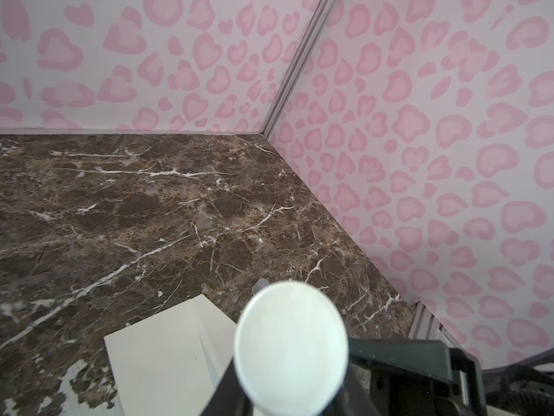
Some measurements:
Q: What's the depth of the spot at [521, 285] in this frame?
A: 50.6 centimetres
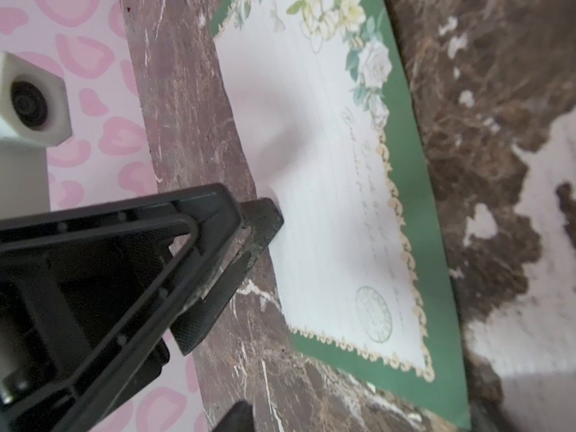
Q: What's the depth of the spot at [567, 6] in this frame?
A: 5.4 centimetres
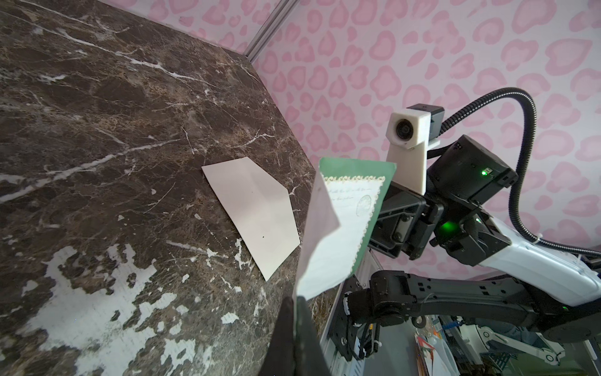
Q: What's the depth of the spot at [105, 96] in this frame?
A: 30.5 centimetres
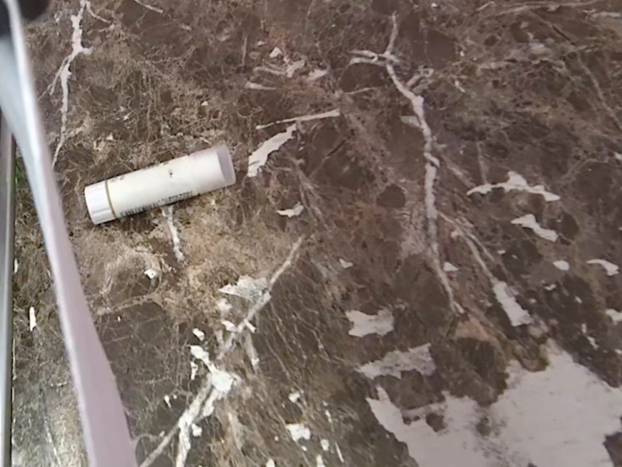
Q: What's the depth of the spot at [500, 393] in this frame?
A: 30.9 centimetres
